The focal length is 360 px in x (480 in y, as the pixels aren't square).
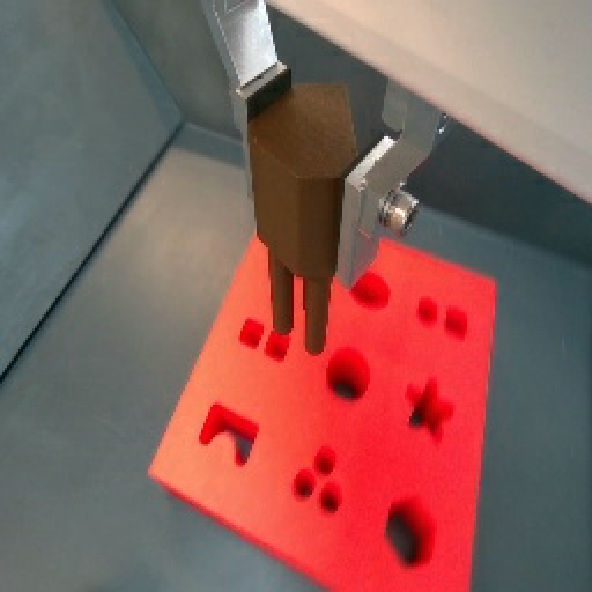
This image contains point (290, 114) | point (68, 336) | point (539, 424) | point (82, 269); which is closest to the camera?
point (290, 114)

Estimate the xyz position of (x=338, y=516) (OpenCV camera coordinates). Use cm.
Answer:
(3.4, 11.6, 25.0)

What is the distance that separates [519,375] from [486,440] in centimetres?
6.4

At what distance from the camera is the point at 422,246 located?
41.0 centimetres

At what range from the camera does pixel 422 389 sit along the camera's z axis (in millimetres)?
287

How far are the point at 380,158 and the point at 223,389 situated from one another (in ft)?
0.720

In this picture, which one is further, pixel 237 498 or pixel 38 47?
pixel 38 47

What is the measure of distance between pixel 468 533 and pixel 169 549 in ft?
0.738

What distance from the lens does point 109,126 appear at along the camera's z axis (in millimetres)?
446

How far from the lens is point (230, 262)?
0.405 meters

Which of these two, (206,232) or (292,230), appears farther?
(206,232)

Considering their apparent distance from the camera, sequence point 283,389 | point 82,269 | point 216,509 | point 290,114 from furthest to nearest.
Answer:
point 82,269 > point 283,389 > point 216,509 > point 290,114

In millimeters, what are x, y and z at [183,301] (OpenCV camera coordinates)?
(-113, 5, 385)

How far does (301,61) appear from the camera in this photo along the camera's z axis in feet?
1.303

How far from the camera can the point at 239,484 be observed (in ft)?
0.859

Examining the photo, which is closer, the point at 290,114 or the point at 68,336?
the point at 290,114

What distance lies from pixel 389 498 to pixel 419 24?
242mm

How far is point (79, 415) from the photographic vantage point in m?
0.336

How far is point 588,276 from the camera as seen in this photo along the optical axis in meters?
0.388

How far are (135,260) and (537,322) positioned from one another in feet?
1.427

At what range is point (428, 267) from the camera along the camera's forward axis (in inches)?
13.28

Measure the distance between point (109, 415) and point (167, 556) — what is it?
113 millimetres

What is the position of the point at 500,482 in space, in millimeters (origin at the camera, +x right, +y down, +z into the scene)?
(179, 119, 303)
